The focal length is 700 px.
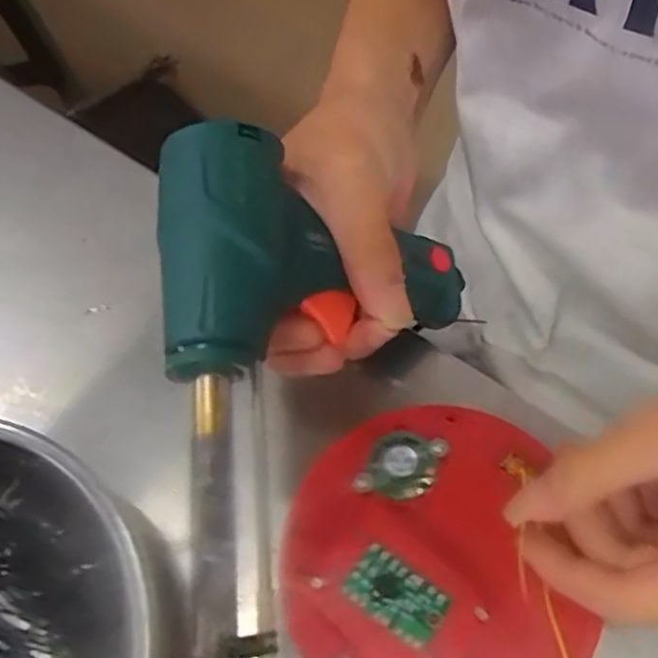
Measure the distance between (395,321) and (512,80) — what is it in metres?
0.125

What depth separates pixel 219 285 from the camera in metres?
0.227

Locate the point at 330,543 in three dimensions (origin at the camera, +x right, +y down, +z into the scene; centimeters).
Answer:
(0.1, 8.0, 26.9)

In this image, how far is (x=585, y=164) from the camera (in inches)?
11.80

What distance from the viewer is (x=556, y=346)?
367mm

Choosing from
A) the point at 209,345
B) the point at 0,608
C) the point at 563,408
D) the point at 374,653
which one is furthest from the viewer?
the point at 563,408

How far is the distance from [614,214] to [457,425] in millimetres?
118

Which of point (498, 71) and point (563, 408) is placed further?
point (563, 408)

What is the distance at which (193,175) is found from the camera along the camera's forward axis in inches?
9.44

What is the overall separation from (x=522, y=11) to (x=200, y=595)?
0.236m

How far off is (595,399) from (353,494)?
0.154 meters

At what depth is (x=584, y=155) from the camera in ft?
0.975

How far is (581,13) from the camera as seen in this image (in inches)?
9.57

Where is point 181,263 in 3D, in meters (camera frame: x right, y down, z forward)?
(-0.047, -0.021, 0.232)

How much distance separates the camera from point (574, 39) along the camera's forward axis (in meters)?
0.256

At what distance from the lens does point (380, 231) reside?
10.37 inches

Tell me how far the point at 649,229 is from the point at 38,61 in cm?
131.3

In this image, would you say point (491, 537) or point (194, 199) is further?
point (491, 537)

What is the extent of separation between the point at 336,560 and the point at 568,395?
6.79 inches

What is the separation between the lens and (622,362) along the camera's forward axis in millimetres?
347

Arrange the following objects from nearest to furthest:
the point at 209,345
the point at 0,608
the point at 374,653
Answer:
the point at 209,345 < the point at 374,653 < the point at 0,608

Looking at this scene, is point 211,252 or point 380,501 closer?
point 211,252

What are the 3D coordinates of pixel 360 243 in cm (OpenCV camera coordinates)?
(1.2, -3.2, 26.1)
